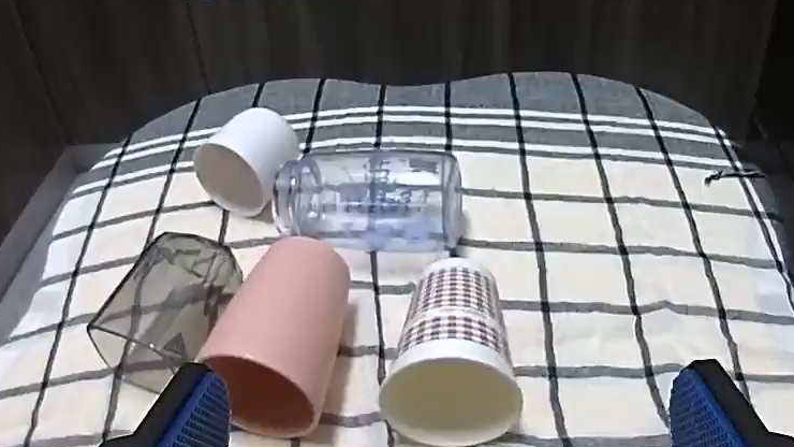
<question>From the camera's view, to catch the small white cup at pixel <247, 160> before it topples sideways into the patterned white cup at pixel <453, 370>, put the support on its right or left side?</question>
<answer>right</answer>
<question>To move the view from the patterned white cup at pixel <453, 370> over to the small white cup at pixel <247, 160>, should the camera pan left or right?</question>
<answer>left</answer>
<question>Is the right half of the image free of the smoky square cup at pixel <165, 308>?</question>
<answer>yes</answer>
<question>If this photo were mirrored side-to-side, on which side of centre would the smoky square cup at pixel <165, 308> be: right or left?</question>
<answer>right</answer>
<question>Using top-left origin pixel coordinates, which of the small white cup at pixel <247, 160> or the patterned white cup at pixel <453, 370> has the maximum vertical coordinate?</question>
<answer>the patterned white cup</answer>
